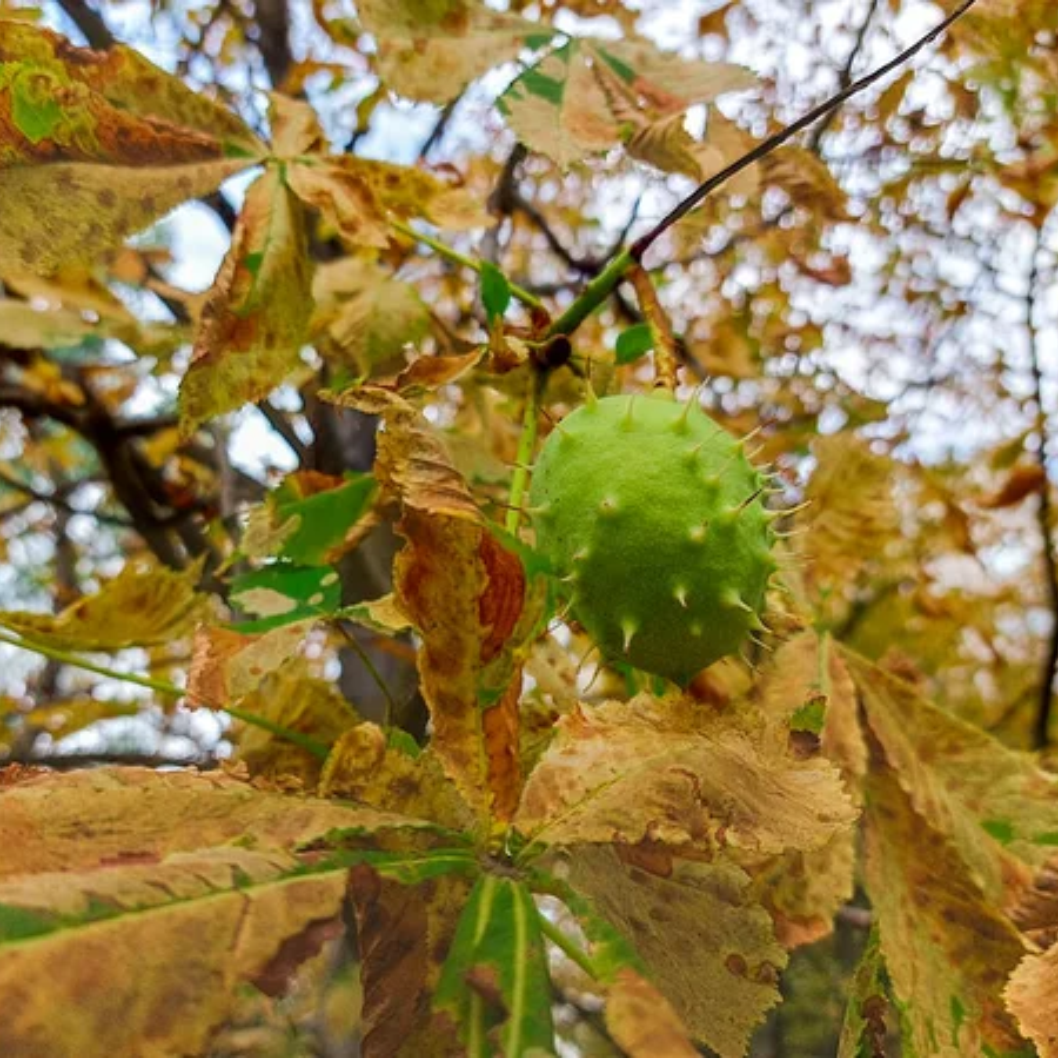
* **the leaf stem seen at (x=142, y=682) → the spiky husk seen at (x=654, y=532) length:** 0.126 m.
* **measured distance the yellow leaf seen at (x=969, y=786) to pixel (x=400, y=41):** 0.214 m.
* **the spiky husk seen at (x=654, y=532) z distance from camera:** 0.290 m.
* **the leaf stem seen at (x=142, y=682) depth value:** 0.354 m.
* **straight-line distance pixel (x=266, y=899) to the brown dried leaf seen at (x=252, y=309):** 0.156 m.
